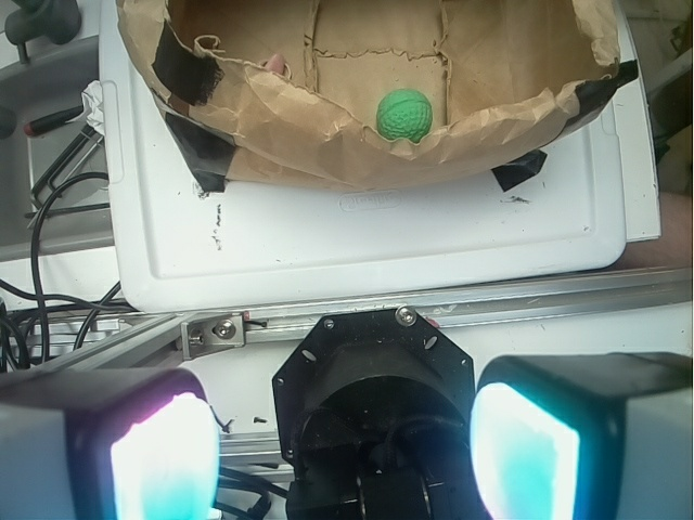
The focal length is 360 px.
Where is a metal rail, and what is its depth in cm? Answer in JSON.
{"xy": [521, 298], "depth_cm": 27.2}
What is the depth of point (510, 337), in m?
0.276
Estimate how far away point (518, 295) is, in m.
0.272
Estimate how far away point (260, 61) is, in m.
0.270
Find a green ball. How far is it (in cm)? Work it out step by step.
Pixel: (403, 114)
Endpoints: (376, 115), (432, 115)
Size in the image = 432 − 376 = 56 px
Actual size ≈ 3.8 cm
Distance from the camera = focal length × actual size ÷ size in the image = 360 × 3.8 ÷ 56 = 24.4 cm
